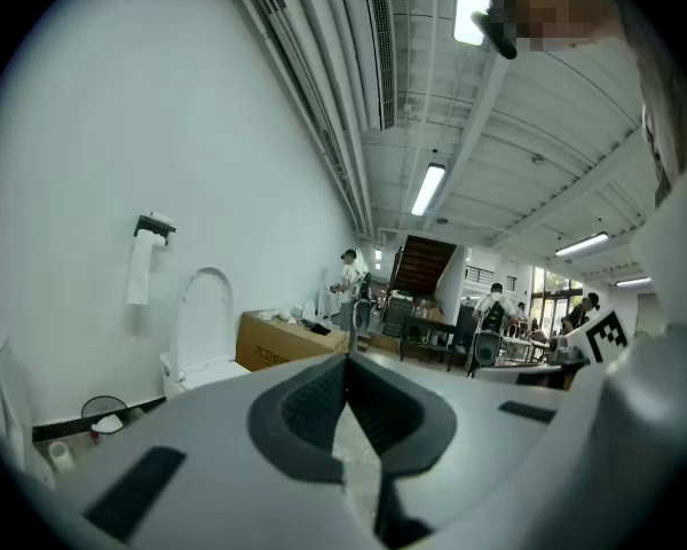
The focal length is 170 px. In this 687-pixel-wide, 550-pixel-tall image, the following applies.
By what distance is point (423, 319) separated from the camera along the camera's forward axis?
3.09 meters

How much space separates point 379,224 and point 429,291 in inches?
103.29

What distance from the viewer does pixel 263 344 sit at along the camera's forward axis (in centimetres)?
118.3

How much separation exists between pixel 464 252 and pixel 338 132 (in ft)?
12.17

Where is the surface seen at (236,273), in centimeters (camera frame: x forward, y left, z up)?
(114.9, 78.2, 1.0)

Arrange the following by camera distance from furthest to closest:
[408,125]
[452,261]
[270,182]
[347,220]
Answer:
[452,261]
[347,220]
[408,125]
[270,182]

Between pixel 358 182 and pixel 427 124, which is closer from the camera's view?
pixel 427 124

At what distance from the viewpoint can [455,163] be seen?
1.59 metres

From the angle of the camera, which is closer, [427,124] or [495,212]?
[427,124]

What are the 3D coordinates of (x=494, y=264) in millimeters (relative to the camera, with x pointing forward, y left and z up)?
(3565, -3809, 258)

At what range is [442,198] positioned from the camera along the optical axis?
7.447 ft

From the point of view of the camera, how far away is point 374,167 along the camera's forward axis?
2.28m

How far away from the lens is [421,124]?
1204mm

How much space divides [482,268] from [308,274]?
416.6cm

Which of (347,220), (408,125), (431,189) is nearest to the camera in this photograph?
(408,125)

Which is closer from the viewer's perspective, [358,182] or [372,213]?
[358,182]

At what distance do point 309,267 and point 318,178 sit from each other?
1.17 metres

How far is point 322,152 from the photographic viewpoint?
6.125ft

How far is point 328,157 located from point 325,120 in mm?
452

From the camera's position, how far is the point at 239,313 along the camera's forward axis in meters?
1.25

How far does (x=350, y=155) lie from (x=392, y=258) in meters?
3.35

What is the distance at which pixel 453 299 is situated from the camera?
363.8cm

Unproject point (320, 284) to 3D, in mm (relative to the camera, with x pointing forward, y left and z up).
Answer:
(2815, 385, -161)
